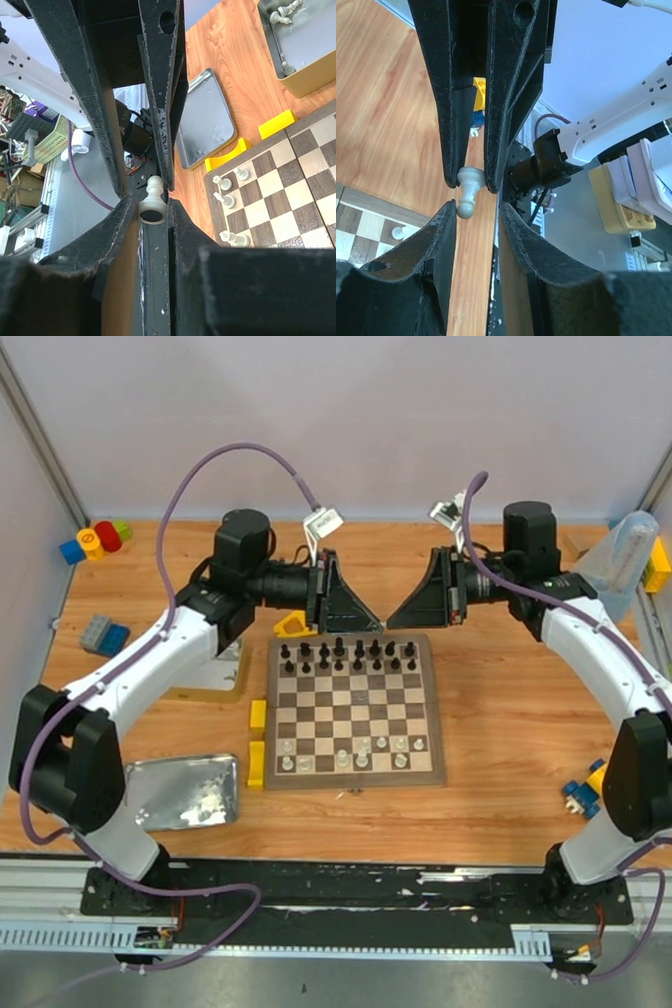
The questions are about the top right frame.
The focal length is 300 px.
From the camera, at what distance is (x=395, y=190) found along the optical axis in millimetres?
426

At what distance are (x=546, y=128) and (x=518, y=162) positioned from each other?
0.688 ft

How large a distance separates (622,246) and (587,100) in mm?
414

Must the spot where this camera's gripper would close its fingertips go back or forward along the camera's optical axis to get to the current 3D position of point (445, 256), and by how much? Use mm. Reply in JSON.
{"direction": "back", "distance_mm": 68}

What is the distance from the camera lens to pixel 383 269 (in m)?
0.066

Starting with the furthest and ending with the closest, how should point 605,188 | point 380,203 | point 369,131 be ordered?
point 605,188
point 369,131
point 380,203

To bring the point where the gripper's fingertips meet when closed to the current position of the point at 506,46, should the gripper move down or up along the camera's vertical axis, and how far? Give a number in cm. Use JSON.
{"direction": "up", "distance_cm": 7.0}

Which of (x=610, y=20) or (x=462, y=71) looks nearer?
(x=462, y=71)

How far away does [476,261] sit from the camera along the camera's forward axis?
47.9 centimetres

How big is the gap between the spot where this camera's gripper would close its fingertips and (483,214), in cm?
38.8

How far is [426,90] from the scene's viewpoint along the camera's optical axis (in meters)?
0.554

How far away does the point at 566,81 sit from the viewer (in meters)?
0.809

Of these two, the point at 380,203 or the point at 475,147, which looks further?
the point at 475,147

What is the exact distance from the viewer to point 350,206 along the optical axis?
1.136 ft

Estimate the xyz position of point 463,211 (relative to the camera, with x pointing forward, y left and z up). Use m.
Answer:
(0.142, 0.020, -0.021)

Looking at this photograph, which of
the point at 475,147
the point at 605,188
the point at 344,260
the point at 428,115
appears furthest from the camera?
the point at 605,188

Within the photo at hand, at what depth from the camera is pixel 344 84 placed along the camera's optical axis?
43.4 centimetres

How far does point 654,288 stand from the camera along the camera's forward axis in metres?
0.034

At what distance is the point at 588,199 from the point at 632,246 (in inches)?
8.33

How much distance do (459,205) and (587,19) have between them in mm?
656

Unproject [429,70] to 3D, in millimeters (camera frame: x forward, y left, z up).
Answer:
(136, 34, 45)

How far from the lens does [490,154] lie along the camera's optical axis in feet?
0.465

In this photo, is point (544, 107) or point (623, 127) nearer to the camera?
point (623, 127)

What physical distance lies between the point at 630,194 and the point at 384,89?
1.999ft

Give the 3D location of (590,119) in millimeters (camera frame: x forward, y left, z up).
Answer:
(492, -136, 77)

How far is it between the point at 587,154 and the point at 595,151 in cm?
1.4

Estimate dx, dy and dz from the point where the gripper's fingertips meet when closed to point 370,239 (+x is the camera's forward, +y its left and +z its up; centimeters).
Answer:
(19.9, 14.6, -6.6)
